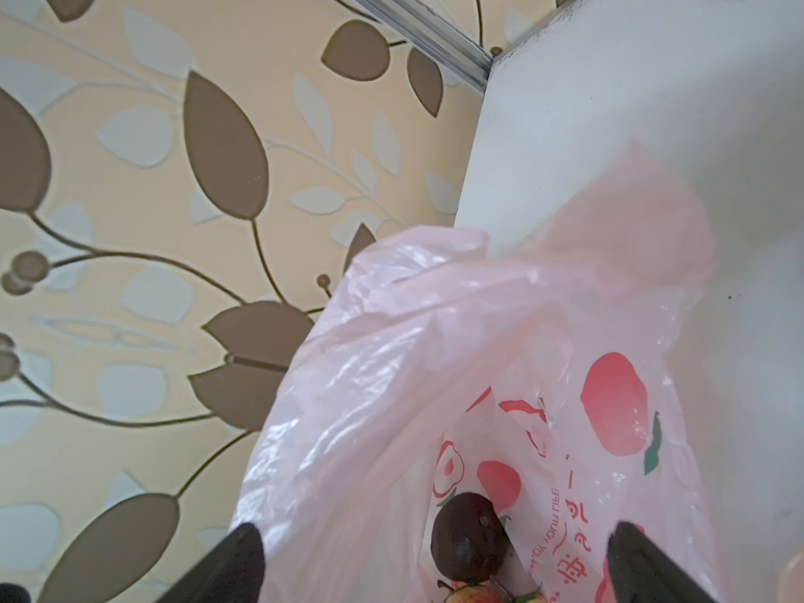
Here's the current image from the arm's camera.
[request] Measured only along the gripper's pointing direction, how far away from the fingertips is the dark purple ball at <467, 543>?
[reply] 13.5 centimetres.
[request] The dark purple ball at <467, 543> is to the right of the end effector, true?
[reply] Yep.
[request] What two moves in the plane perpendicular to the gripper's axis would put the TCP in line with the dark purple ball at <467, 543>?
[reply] Right: 2.8 centimetres; down: 19.2 centimetres.
